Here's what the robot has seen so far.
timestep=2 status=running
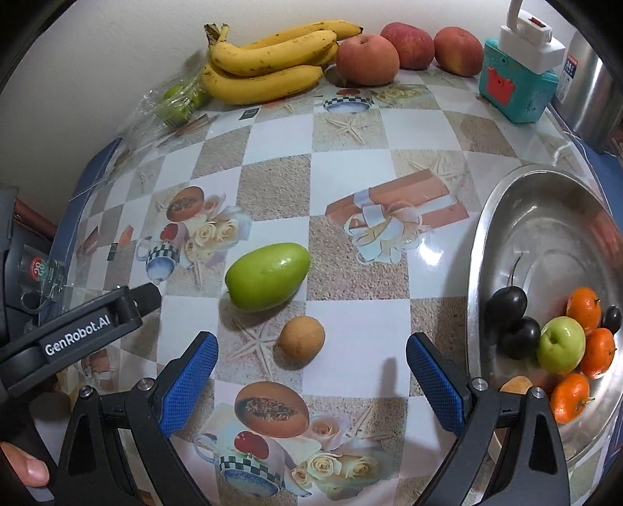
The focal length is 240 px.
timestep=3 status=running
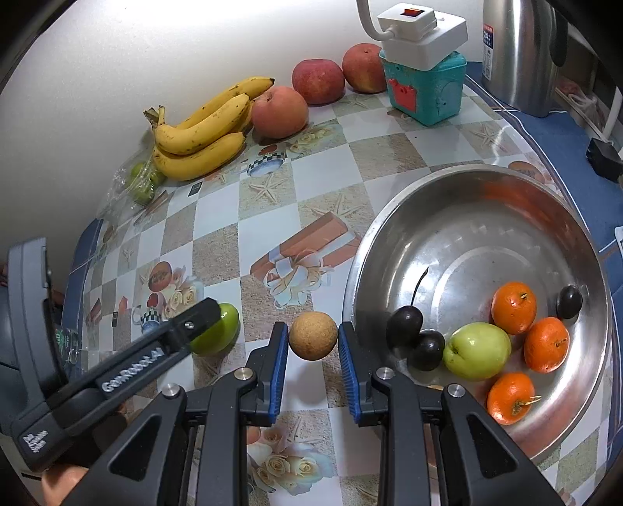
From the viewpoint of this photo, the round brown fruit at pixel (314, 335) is 115 mm away.
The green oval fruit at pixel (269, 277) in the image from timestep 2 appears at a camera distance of 132 mm.
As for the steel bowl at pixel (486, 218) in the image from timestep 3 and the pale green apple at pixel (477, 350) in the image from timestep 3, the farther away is the steel bowl.
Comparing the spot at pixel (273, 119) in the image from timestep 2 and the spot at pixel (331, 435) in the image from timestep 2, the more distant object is the spot at pixel (273, 119) in the image from timestep 2.
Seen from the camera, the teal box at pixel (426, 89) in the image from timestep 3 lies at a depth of 169 mm.
